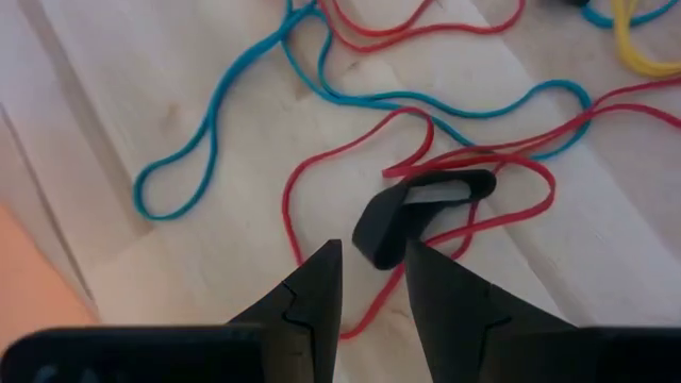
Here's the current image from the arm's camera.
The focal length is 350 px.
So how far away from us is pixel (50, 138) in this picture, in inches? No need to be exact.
7 in
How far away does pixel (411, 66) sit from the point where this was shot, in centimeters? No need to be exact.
15 cm
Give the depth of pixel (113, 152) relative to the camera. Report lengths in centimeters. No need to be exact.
17 cm
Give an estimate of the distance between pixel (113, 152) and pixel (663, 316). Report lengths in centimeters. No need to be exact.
25 cm
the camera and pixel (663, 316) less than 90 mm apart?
Nope
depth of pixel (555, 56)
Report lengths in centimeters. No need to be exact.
14 cm
